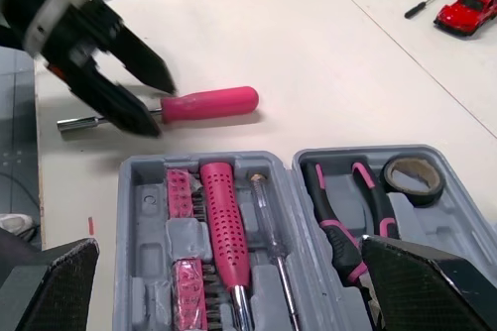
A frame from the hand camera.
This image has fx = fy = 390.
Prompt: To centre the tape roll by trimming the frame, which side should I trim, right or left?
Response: Left

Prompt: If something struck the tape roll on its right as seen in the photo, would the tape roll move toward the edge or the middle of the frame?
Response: The middle

